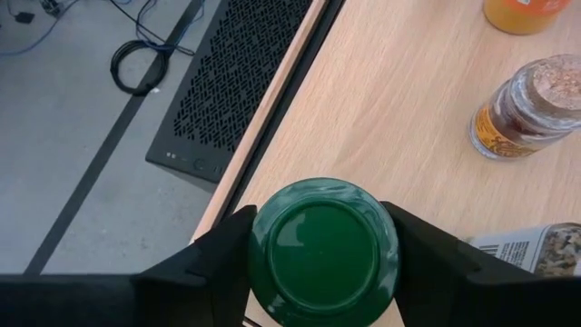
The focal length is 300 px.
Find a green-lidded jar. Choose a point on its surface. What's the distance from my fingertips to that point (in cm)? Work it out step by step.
Where the fingertips would meet: at (320, 218), depth ≈ 11.0 cm
Green-lidded jar: at (323, 255), depth ≈ 7.7 cm
Forward = object depth - fingertip depth = 7.7 - 11.0 = -3.3 cm
Right of the fingertips ≈ -0.2 cm
Down from the fingertips ≈ 0.4 cm
Straight-line distance = √(forward² + right² + down²) = √((-3.3)² + (-0.2)² + 0.4²) = 3.3 cm
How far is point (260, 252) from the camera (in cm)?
8.2
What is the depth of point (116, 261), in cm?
115.9
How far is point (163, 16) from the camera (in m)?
1.459
